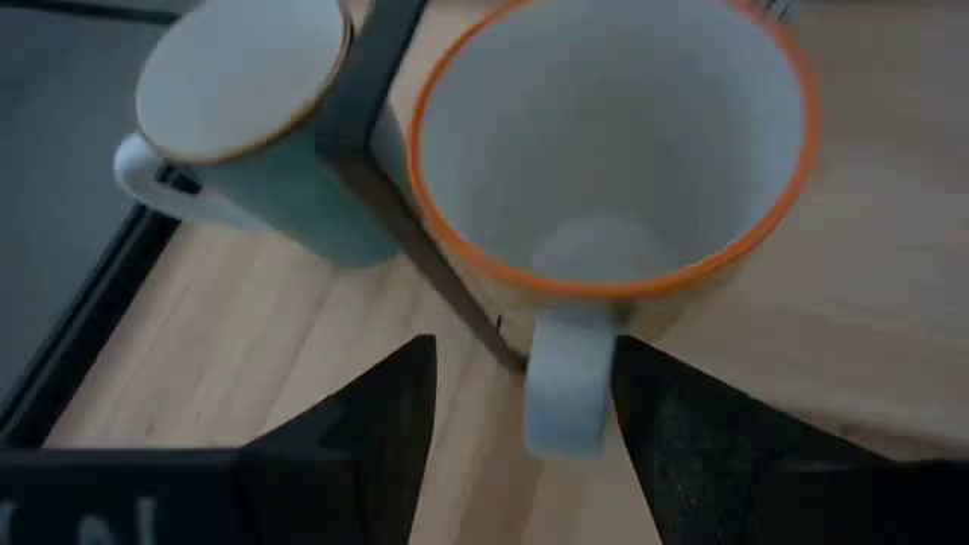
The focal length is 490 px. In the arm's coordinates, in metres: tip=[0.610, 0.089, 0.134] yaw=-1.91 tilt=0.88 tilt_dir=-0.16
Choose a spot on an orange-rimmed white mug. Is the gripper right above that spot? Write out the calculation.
Orange-rimmed white mug: pixel (613, 138)
Spot straight below the gripper: (533, 363)
Gap right in the image ≈ 0.025 m
Gap up in the image ≈ 0.059 m
Image right, in the arm's axes = (cos(yaw), sin(yaw)) = (cos(-1.91), sin(-1.91)) = (-0.333, -0.943)
Image up, in the arm's axes = (-sin(yaw), cos(yaw)) = (0.943, -0.333)
Move = gap right · image right + gap up · image up = 0.025 · (-0.333, -0.943) + 0.059 · (0.943, -0.333) = (0.047, -0.043) m
Target = tip + move = (0.610, 0.089) + (0.047, -0.043) = (0.657, 0.046) m
Distance to move = √(0.047² + (-0.043)²) = 0.064 m
Lined up (within 0.02 m)? 0.064 ≥ 0.02, so no
